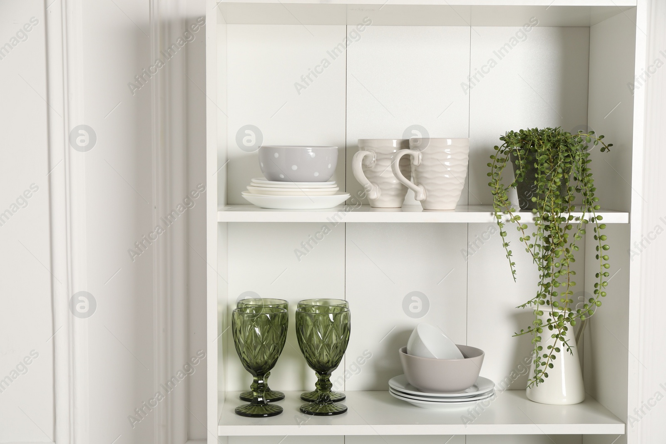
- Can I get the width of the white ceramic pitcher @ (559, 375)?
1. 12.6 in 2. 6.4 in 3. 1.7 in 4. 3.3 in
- 4
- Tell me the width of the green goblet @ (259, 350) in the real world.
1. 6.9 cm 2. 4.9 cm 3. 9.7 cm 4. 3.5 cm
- 1
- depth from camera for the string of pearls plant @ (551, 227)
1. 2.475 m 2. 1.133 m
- 2
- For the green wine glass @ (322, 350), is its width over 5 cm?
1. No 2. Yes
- 2
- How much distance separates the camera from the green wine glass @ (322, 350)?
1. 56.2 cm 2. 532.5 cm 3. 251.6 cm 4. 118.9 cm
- 4
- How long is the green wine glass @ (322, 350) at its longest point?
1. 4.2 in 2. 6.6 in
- 2
